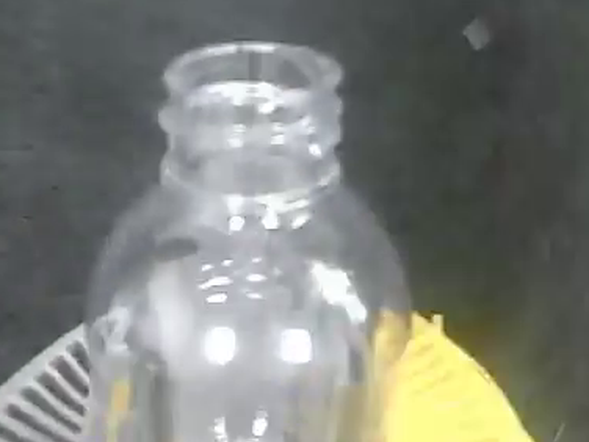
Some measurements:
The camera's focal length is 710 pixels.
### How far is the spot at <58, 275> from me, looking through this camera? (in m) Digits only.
0.118

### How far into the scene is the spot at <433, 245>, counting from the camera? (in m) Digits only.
0.116

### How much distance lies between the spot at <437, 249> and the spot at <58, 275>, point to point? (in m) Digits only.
0.063

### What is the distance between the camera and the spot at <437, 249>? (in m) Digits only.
0.117

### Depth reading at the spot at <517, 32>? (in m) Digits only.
0.101

